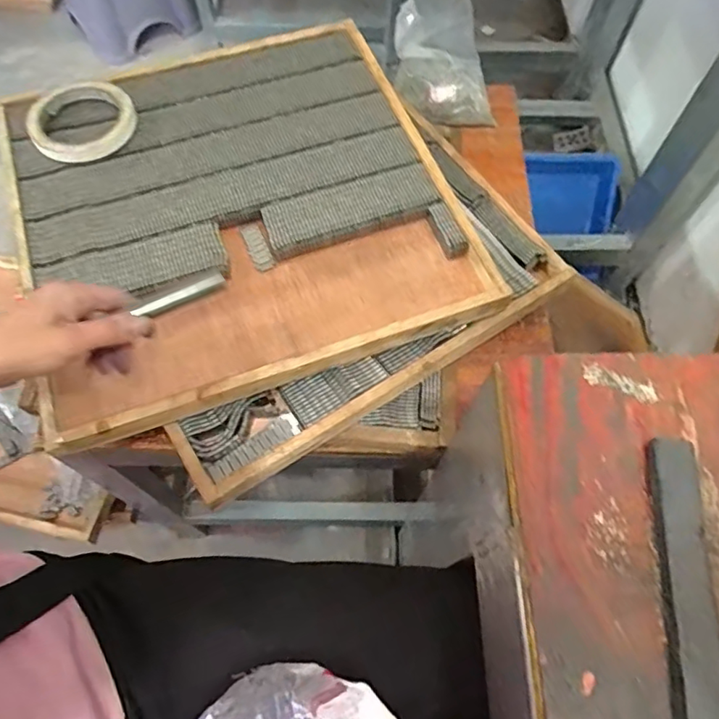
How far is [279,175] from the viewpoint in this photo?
1.845 feet

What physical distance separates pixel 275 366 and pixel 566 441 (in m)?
0.247

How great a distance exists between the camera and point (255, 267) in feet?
1.770

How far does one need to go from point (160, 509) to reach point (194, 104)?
1.771 ft

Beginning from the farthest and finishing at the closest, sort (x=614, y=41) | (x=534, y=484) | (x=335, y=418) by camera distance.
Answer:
(x=614, y=41), (x=335, y=418), (x=534, y=484)

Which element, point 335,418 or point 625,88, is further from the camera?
point 625,88

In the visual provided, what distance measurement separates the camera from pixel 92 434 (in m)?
0.451

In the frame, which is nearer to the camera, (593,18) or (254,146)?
(254,146)

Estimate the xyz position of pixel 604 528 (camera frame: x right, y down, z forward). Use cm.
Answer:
(12.4, 8.5, 29.3)

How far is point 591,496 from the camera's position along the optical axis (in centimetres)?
30.0

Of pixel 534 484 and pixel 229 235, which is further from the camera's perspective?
pixel 229 235

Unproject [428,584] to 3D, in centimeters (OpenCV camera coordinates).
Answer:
(5.5, 17.9, 46.0)

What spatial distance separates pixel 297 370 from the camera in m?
0.483

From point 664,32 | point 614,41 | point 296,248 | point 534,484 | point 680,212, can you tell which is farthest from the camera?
point 614,41

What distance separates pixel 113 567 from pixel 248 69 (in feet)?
1.696

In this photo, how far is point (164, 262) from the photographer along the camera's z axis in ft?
1.728

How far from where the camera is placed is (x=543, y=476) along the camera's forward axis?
0.994ft

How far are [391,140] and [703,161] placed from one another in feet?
1.947

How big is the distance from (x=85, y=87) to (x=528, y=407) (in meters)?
0.550

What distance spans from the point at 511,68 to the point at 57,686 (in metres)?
1.382

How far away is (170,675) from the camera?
42.5 centimetres

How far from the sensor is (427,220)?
0.562 m

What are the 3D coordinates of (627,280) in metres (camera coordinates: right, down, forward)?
(0.544, -0.161, 1.175)
